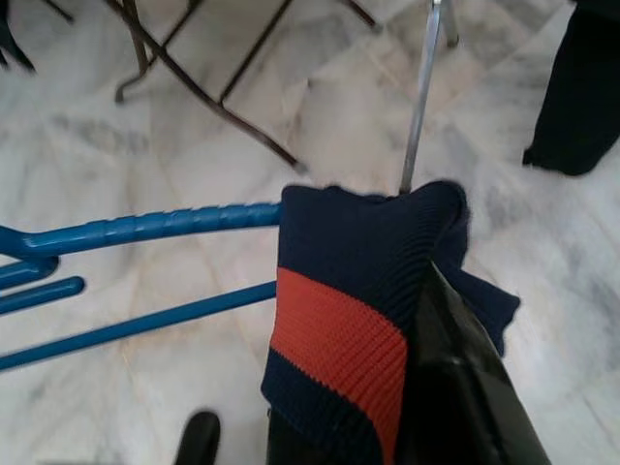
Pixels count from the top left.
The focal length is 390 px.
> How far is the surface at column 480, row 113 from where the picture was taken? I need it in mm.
Looking through the camera, the surface at column 480, row 113 is about 866 millimetres away.
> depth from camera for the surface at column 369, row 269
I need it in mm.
The scene depth at the surface at column 369, row 269 is 64 millimetres.
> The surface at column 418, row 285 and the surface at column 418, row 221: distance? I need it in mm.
The surface at column 418, row 285 and the surface at column 418, row 221 are 13 millimetres apart.
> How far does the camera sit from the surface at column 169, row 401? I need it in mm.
The estimated depth of the surface at column 169, row 401 from the camera is 760 millimetres.
